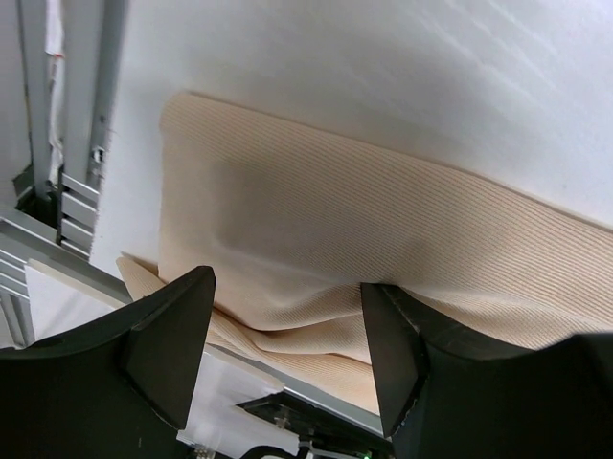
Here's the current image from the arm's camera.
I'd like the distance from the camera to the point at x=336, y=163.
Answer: 4.2 inches
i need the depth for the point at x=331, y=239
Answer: 5.0 inches
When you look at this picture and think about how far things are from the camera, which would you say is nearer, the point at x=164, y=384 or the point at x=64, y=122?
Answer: the point at x=164, y=384
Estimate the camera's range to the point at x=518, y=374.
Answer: 1.7 inches
